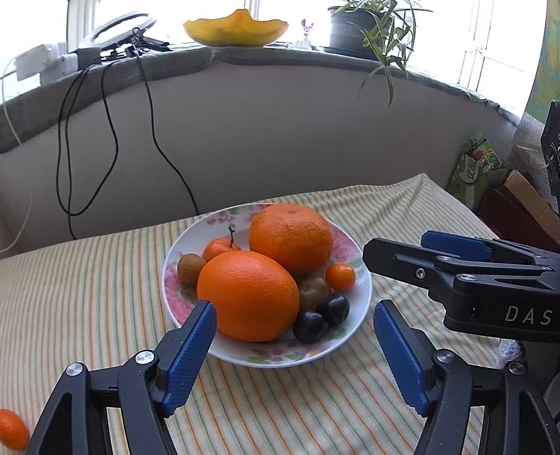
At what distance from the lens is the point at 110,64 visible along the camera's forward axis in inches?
10.67

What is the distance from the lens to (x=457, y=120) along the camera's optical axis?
57.6cm

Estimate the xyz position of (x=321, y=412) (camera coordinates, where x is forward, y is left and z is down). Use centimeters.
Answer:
(15.1, -2.7, 13.0)

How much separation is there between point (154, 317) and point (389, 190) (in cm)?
35.5

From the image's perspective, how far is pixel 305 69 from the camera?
38.7 cm

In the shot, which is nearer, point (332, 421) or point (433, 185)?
point (332, 421)

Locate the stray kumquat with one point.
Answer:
(9, 429)

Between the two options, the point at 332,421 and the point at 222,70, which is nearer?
the point at 332,421

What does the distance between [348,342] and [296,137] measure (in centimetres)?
37.3

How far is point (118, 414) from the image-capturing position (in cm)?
13.3

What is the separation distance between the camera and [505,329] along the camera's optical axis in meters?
0.065

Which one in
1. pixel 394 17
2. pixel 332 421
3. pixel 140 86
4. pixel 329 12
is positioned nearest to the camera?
pixel 332 421

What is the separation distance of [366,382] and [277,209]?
0.160m

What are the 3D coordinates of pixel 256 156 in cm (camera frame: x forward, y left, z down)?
(46.1, 4.3, -12.7)

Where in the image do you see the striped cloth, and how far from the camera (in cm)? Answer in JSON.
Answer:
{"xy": [84, 292], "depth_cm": 21.1}

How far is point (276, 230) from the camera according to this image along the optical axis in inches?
8.16

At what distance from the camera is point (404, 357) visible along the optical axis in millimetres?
71

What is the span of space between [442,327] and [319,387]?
13.3 cm

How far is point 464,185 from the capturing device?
0.675m
